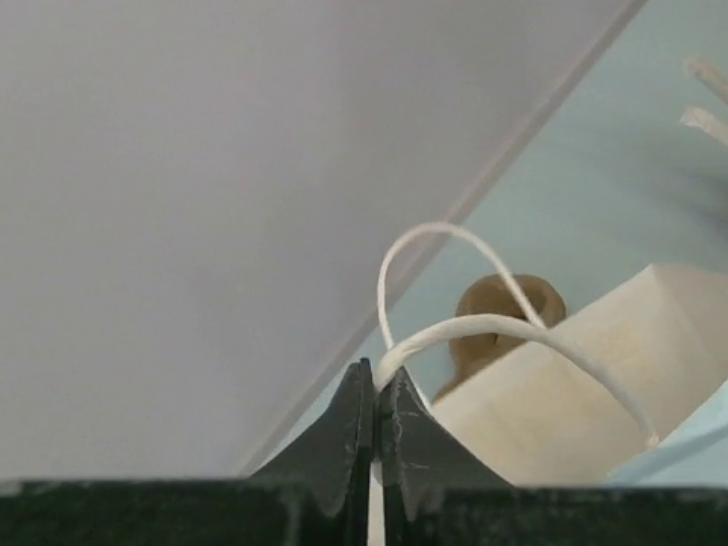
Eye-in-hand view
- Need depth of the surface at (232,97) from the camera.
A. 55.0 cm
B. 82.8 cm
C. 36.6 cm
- A. 55.0 cm
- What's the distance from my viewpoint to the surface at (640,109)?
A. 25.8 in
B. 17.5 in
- A. 25.8 in
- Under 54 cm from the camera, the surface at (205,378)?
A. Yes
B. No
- B. No
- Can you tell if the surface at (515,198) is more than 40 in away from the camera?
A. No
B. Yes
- A. No
